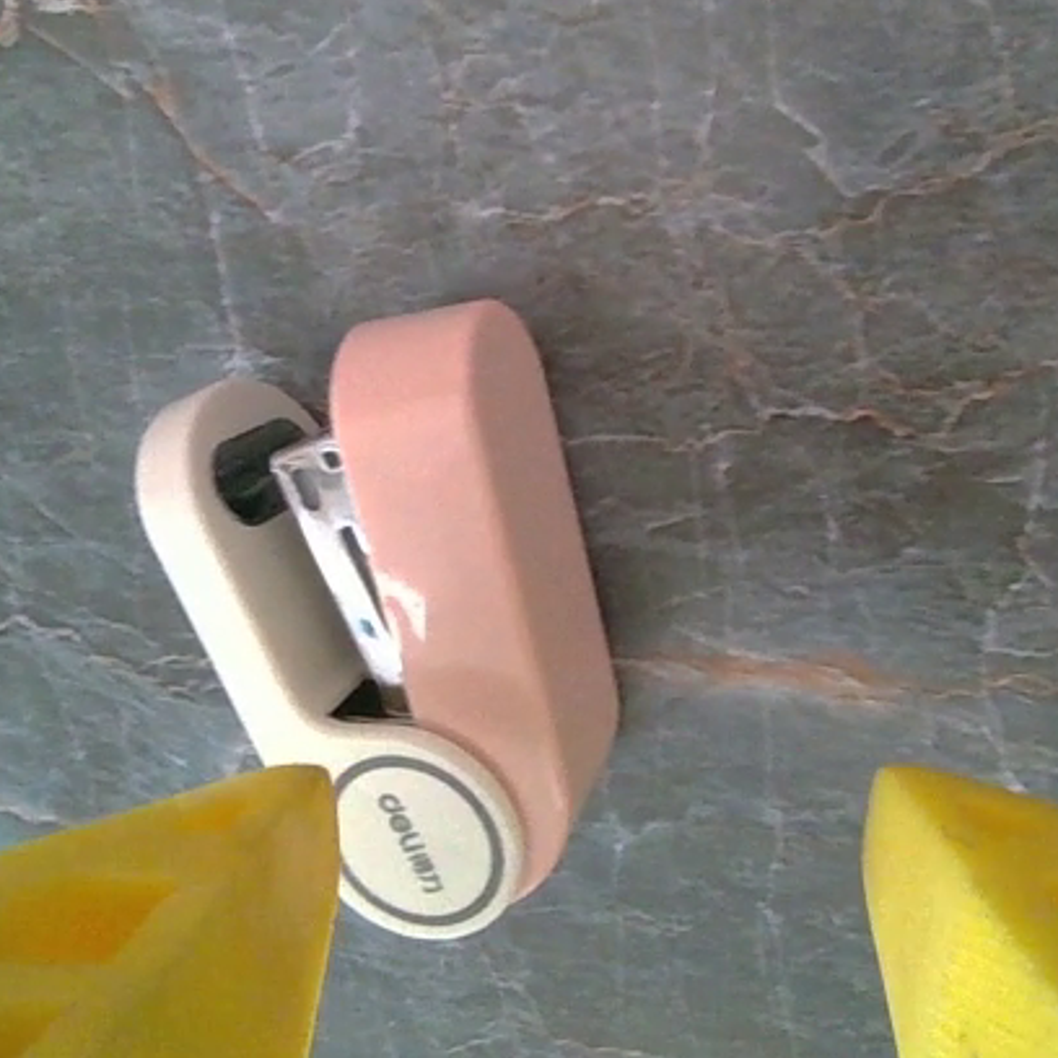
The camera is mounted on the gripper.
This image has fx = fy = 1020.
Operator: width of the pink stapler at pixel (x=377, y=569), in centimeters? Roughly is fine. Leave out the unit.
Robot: 4
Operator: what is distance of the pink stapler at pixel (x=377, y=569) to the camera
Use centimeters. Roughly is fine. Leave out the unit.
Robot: 10
